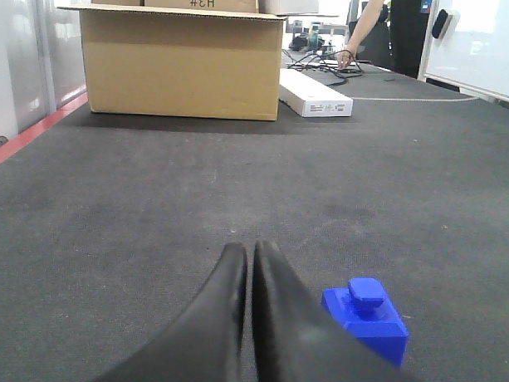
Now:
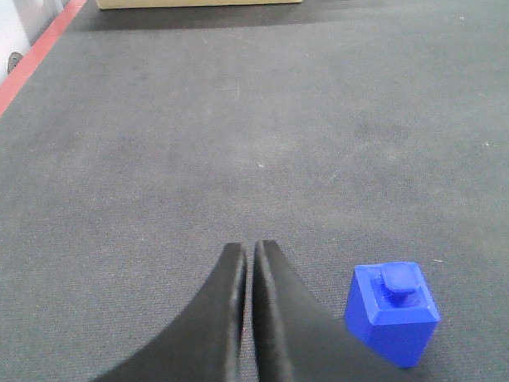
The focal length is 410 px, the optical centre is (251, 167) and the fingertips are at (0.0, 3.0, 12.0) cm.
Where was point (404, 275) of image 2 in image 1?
[370, 287]
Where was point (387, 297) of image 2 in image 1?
[355, 312]
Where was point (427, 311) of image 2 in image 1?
[395, 326]
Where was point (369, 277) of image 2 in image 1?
[338, 296]
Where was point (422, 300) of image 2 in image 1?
[390, 315]
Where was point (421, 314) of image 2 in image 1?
[390, 328]
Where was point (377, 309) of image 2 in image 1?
[346, 321]
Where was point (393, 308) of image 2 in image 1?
[362, 321]
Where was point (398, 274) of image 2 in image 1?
[364, 286]
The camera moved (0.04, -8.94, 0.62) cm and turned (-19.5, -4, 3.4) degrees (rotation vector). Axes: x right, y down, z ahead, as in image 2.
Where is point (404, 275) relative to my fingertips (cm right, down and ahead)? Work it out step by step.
Match in image 1: (370, 287)
Lens distortion: small
Corrected for the turn = (370, 287) rotated by (19.5, 4, -3.4) degrees = (400, 137)
Shift in y = 137 - 275 = -138 px
Pixels from centre = 137 - 167 = -30 px
Depth = (focal length * move down - pixels from centre * move ahead) / shift = (410 * (-8.94) - (-30) * 0.62) / (-138) = (-3665.4 - (-18.6)) / (-138) = -3646.8 / (-138) = 26.4 cm
Right of the camera = (x - centre x) * depth / focal length = (404 - 251) * 26.4 / 410 = 9.9 cm
Down from the camera = (y - centre y) * depth / focal length = (275 - 167) * 26.4 / 410 = 7.0 cm
From the fingertips = (right, down, depth) - fingertips = (9.9, 7.0, 26.4) - (0.0, 3.0, 12.0) = (9.9, 4.0, 14.4) cm
Would closing now pinch that exact spot? no
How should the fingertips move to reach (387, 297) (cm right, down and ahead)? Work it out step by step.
Match in image 1: (355, 312)
Lens distortion: small
Corrected for the turn = (355, 312) rotated by (19.5, 4, -3.4) degrees = (384, 161)
Shift in y = 161 - 297 = -136 px
Pixels from centre = 161 - 167 = -6 px
Depth = (focal length * move down - pixels from centre * move ahead) / shift = (410 * (-8.94) - (-6) * 0.62) / (-136) = (-3665.4 - (-3.72)) / (-136) = -3661.68 / (-136) = 26.9 cm
Right of the camera = (x - centre x) * depth / focal length = (387 - 251) * 26.9 / 410 = 8.9 cm
Down from the camera = (y - centre y) * depth / focal length = (297 - 167) * 26.9 / 410 = 8.5 cm
From the fingertips = (right, down, depth) - fingertips = (8.9, 8.5, 26.9) - (0.0, 3.0, 12.0) = (8.9, 5.5, 14.9) cm
Would closing now pinch that exact spot? no
